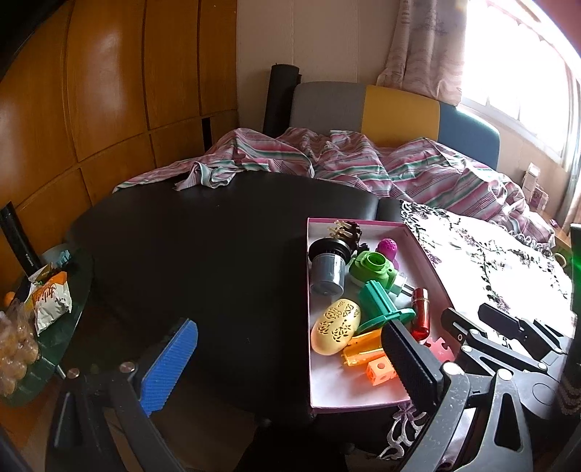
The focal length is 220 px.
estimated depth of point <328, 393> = 7.4in.
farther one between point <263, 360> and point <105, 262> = Point <105, 262>.
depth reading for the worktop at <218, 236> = 15.8in.
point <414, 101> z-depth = 29.7in.
